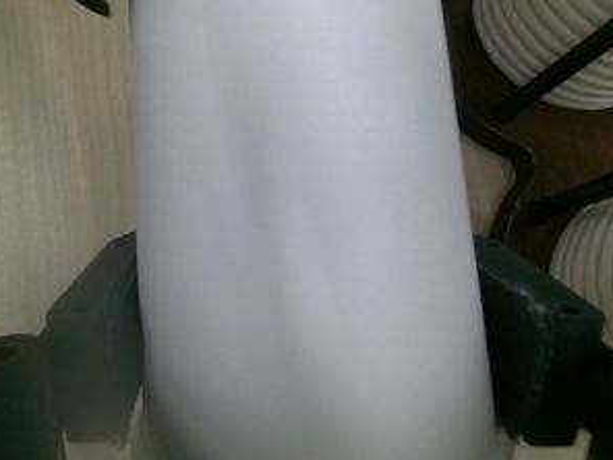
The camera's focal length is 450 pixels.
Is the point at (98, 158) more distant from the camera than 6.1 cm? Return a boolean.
true
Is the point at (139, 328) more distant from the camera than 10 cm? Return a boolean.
false
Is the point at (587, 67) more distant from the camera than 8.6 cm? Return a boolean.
true
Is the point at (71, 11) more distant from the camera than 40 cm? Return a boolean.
false
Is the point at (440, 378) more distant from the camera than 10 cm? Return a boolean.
false
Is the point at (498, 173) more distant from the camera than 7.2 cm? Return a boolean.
true
